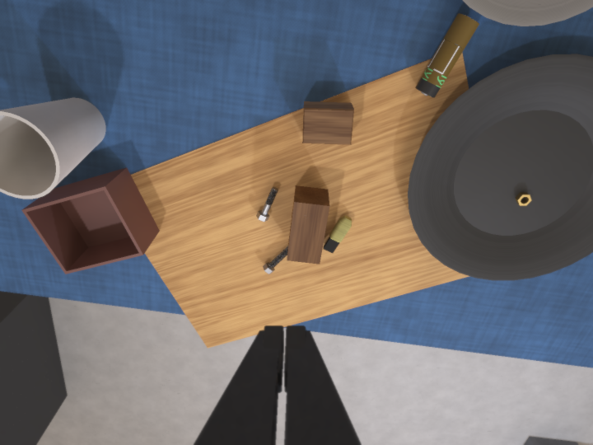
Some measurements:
Question: From where this photo was taken, how far away is the bolt located at (x=267, y=206)? Roughly is fine.
Answer: 447 mm

Question: From where this photo was taken, how far away is the plug located at (x=338, y=233)? Roughly is fine.
Answer: 458 mm

Question: From where this photo was taken, how far away is the bin located at (x=94, y=222)? Roughly is fine.
Answer: 471 mm

Question: From where this photo was taken, how far away is the battery located at (x=446, y=54)? Roughly is fine.
Answer: 358 mm

